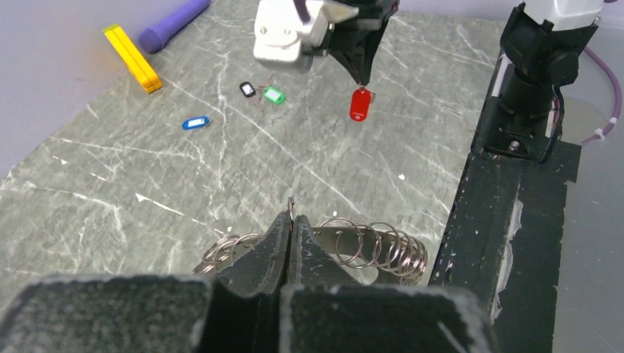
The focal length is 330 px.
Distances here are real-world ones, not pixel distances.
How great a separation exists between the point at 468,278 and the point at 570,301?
97 mm

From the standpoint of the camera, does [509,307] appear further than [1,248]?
No

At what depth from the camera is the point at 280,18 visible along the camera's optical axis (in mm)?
235

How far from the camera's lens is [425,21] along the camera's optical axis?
2.232ft

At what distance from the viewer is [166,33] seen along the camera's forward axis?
750mm

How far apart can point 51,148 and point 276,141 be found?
1.398 ft

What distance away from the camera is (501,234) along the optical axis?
389 millimetres

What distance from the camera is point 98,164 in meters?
0.556

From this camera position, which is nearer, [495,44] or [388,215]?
[388,215]

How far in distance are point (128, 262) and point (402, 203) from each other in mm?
370

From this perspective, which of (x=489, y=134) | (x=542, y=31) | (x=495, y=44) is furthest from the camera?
(x=495, y=44)

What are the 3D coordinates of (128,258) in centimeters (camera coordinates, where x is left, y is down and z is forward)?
(24.7, 11.1, 43.9)

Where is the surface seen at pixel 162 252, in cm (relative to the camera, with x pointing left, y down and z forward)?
(20.0, 10.2, 43.8)

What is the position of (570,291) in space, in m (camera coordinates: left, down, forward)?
(-0.268, 0.119, 0.342)

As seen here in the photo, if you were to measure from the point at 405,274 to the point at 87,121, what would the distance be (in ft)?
2.087

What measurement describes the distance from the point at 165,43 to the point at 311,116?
44.2 cm

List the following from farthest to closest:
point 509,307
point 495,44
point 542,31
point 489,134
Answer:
point 495,44, point 489,134, point 542,31, point 509,307

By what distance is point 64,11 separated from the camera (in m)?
0.591

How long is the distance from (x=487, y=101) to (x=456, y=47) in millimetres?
148

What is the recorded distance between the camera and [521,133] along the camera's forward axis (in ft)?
1.502

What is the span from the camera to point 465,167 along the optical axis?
459 mm

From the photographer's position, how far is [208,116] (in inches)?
23.25

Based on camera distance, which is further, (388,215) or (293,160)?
(293,160)
